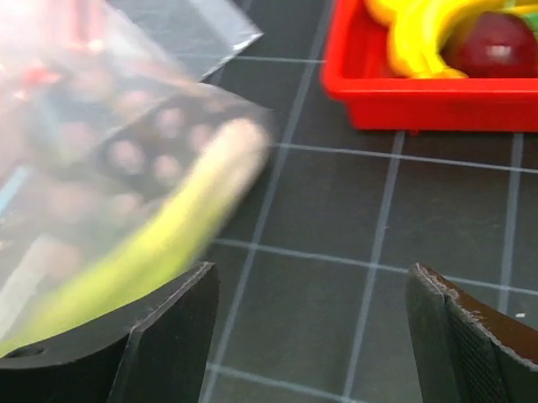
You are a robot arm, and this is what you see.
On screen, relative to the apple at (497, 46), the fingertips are lower.
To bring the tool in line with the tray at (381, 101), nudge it right.
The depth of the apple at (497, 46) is 36 centimetres.
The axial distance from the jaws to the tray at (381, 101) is 24 centimetres.
